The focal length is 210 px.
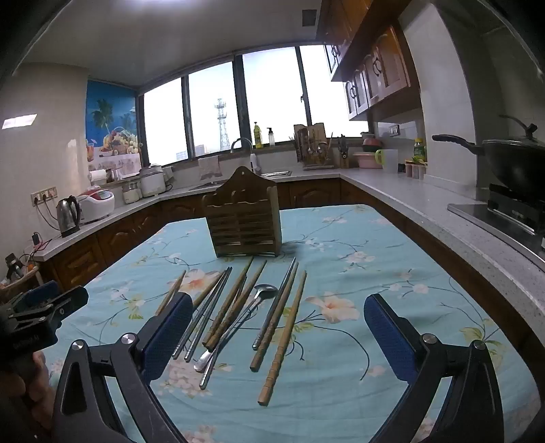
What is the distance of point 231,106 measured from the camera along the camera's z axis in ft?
6.188

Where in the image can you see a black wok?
[511, 164]

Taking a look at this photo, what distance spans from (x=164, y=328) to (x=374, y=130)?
2.273 metres

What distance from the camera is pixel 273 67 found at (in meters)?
1.701

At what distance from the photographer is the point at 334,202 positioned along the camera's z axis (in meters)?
1.413

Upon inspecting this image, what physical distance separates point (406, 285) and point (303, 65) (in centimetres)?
230.3

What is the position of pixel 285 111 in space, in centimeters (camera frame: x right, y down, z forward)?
(8.9, -123.5, 186.7)

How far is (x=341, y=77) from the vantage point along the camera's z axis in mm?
1436

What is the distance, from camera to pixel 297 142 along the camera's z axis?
1.632 metres

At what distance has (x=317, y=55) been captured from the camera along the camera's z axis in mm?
1594

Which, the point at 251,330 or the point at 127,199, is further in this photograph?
the point at 127,199

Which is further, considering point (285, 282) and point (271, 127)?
point (271, 127)

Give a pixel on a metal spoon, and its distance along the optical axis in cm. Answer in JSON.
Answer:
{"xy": [266, 290], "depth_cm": 30.9}

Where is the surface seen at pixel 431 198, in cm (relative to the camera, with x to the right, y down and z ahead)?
(47.1, -10.8, 51.1)

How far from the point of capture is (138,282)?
36.6cm

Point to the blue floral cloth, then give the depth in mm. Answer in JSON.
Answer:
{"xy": [358, 259], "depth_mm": 361}

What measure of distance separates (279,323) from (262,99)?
2.195m

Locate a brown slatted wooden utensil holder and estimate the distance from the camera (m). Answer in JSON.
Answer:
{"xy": [244, 218], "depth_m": 0.407}

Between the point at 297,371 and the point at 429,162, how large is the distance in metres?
0.958

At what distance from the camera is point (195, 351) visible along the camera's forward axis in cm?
20.5

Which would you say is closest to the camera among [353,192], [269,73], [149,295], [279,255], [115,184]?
[149,295]
